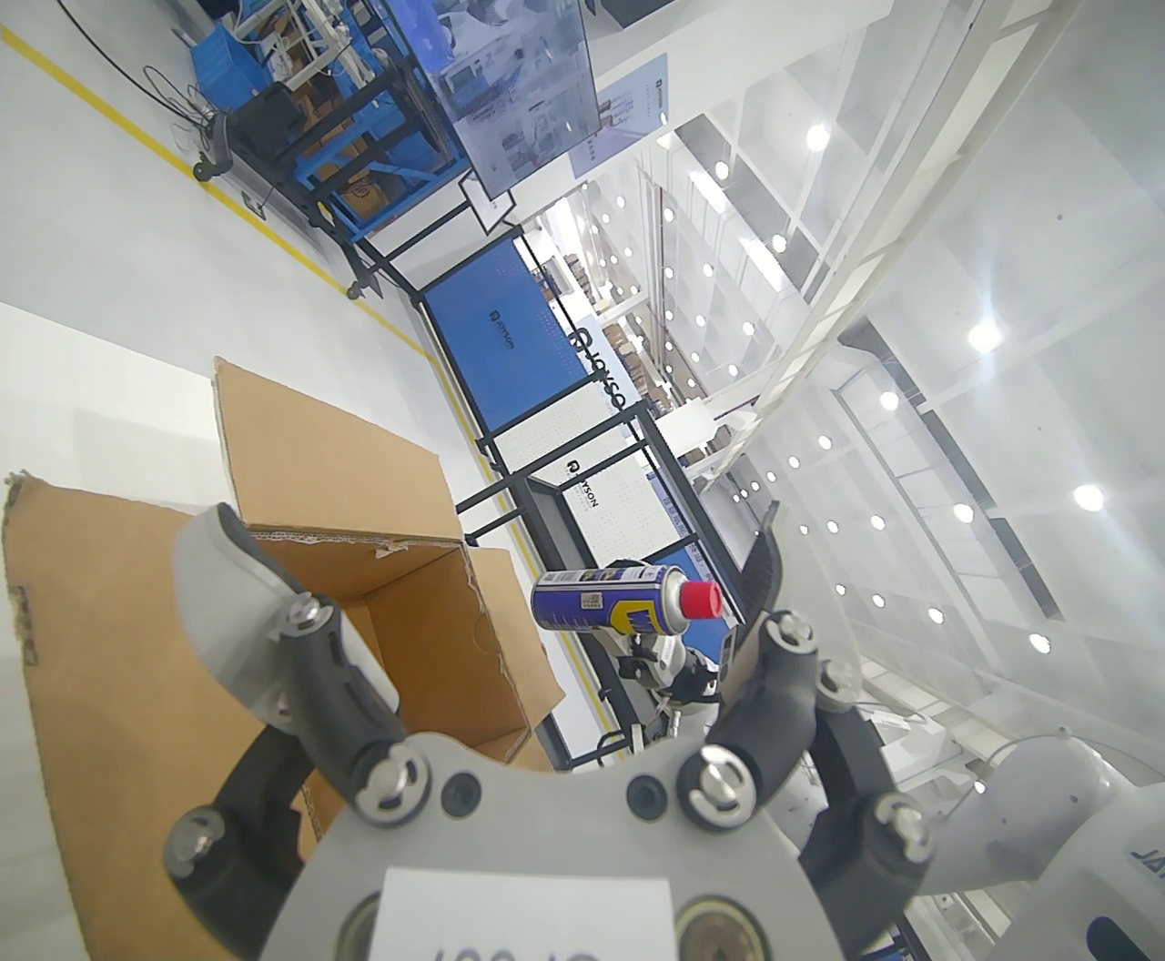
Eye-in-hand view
> Need depth of the box at (139, 739) from the camera.
(A) 309 mm
(B) 448 mm
(C) 213 mm
(D) 147 mm
(D) 147 mm
> How long is the spray can at (653, 599) in reality?
(A) 417 mm
(B) 889 mm
(C) 1896 mm
(D) 195 mm
(D) 195 mm
> 82 mm wide hole, the spray can at (653, 599) pass or not
(A) No
(B) Yes
(B) Yes
> distance from camera to the spray can at (653, 599)?
(A) 391 mm
(B) 194 mm
(A) 391 mm
